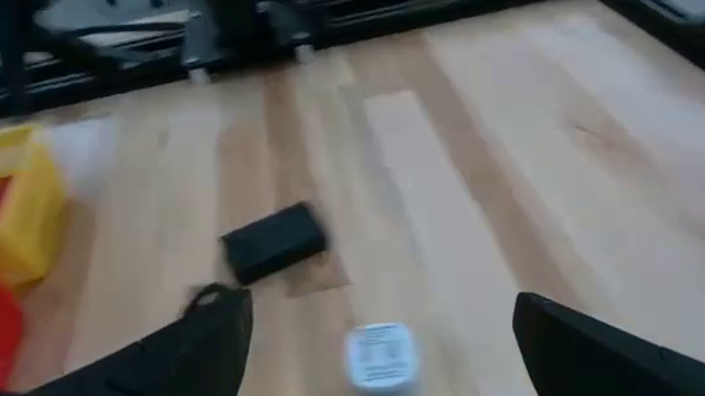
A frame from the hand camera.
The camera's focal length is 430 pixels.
Where is the black block at <280, 240> left-right relative to the gripper fingers, and how far?
a. right by 52 mm
b. left by 52 mm
Answer:
b
From the fingertips, how far forward (along the gripper axis) is the black block at <280, 240>?
a. 149 mm
b. 713 mm
c. 251 mm
d. 423 mm
Answer:
a
